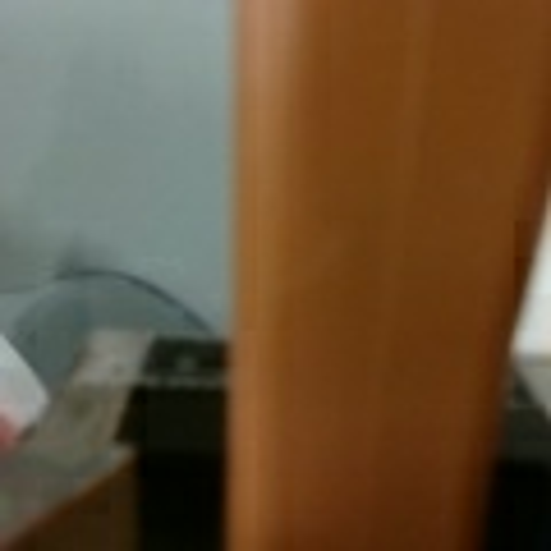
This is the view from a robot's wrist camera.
Along the viewing direction, how far away is the spot at pixel (163,98)? Reply in plain English.
The distance from the camera to the spot at pixel (163,98) is 0.280 m.
Along the viewing direction, how far away is the spot at pixel (185,222)? Reply in plain English.
The distance from the camera to the spot at pixel (185,222) is 0.281 m.
Along the viewing direction, how far away is the spot at pixel (80,94)? Reply in plain English.
The distance from the camera to the spot at pixel (80,94) is 0.304 m.
Along the viewing direction, how far away is the spot at pixel (29,195)? Reply in plain English.
The distance from the camera to the spot at pixel (29,195) is 0.330 m.
Along the viewing direction, how far away is the spot at pixel (144,222)? Reply in plain English.
The distance from the camera to the spot at pixel (144,222) is 0.294 m.
Along the viewing direction, how far away is the spot at pixel (185,84)? Reply in plain English.
The distance from the camera to the spot at pixel (185,84) is 0.273 m.
distance camera the spot at pixel (208,89)
Reply in plain English.
Relative to the camera, the spot at pixel (208,89) sits at a depth of 0.267 m.
